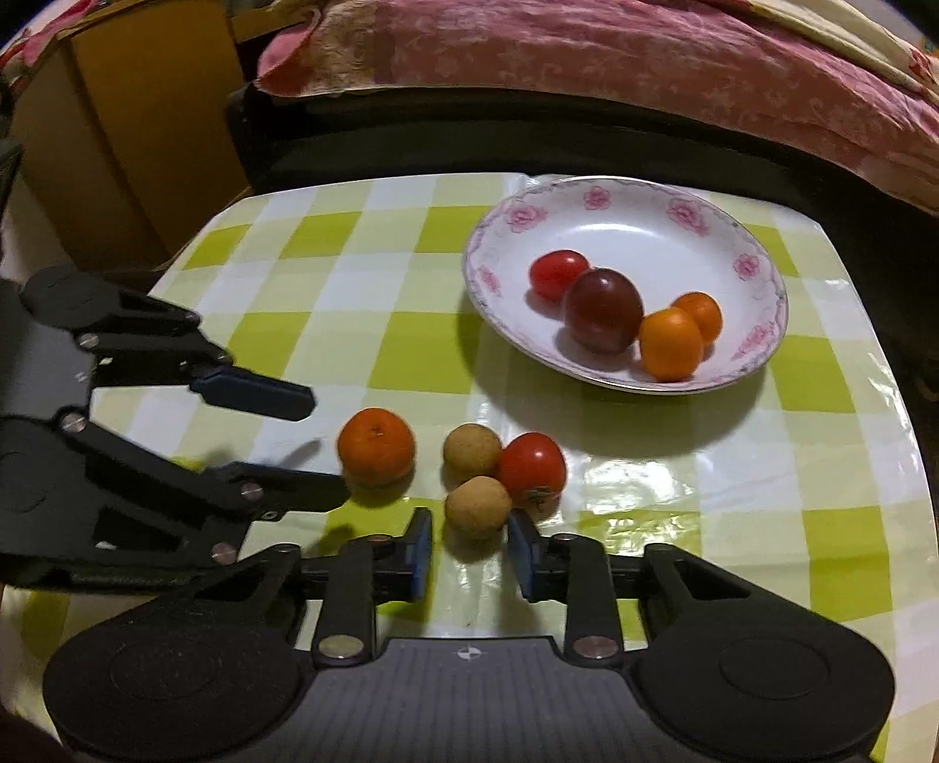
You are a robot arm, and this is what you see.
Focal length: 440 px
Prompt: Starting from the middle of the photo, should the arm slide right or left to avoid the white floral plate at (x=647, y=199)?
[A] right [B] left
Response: [B] left

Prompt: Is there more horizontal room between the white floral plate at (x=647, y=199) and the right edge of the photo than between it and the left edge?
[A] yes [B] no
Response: [B] no

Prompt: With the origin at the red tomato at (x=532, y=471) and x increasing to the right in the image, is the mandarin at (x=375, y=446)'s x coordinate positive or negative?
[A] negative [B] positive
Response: [A] negative

